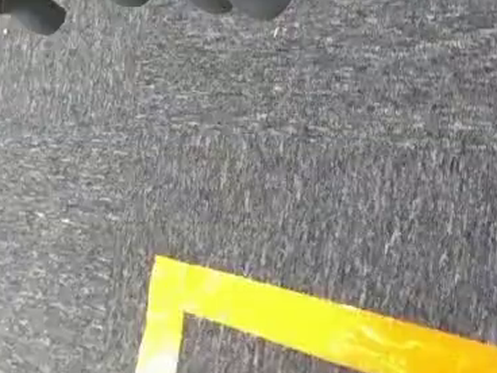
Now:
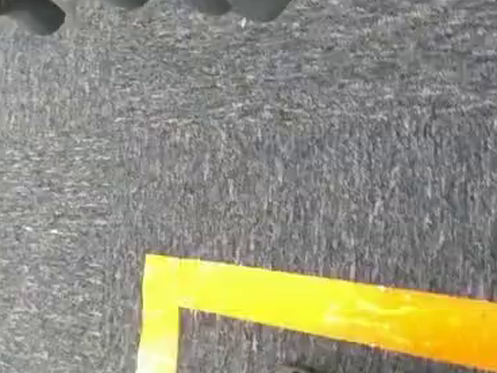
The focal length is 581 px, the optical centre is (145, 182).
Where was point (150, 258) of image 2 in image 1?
[159, 260]
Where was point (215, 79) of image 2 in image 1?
[241, 86]
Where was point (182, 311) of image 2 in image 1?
[187, 316]
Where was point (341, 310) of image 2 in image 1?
[346, 336]
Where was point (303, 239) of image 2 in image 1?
[315, 260]
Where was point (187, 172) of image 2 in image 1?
[203, 178]
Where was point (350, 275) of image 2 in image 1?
[359, 302]
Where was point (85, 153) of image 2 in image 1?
[103, 146]
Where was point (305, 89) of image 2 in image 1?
[333, 108]
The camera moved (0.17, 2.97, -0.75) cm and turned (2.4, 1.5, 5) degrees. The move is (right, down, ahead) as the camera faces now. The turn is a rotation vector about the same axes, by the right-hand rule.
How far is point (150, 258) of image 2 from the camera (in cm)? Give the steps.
In image 1: (159, 260)
Lens distortion: small
Corrected for the turn = (159, 260) rotated by (-2.4, -1.5, -5) degrees = (152, 284)
Parallax in y = 284 - 258 = 26 px
Pixels from centre = 284 - 182 = 102 px
Depth = (focal length * move down - pixels from centre * move ahead) / parallax = (581 * 2.97 - 102 * (-0.75)) / 26 = (1725.57 - (-76.5)) / 26 = 1802.07 / 26 = 69.3 cm
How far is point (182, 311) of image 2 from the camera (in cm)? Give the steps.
In image 1: (187, 316)
Lens distortion: small
Corrected for the turn = (187, 316) rotated by (-2.4, -1.5, -5) degrees = (185, 338)
Parallax in y = 338 - 311 = 27 px
Pixels from centre = 338 - 182 = 156 px
Depth = (focal length * move down - pixels from centre * move ahead) / parallax = (581 * 2.97 - 156 * (-0.75)) / 27 = (1725.57 - (-117)) / 27 = 1842.57 / 27 = 68.2 cm
